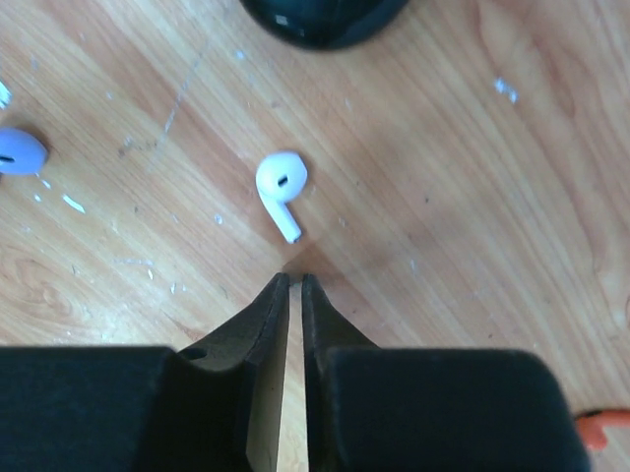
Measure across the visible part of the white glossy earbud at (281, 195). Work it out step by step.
True size ≈ 2.9 cm
Endpoints: (281, 151), (281, 233)
Apparent size = 233 - 151 = 82 px
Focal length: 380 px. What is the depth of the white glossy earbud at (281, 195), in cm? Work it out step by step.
Distance = focal length * true size / apparent size = 380 * 2.9 / 82 = 13.4 cm
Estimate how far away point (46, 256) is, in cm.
15.2
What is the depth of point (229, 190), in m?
0.135
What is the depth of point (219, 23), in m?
0.109
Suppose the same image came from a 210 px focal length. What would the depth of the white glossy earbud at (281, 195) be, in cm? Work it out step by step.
Distance = focal length * true size / apparent size = 210 * 2.9 / 82 = 7.4 cm
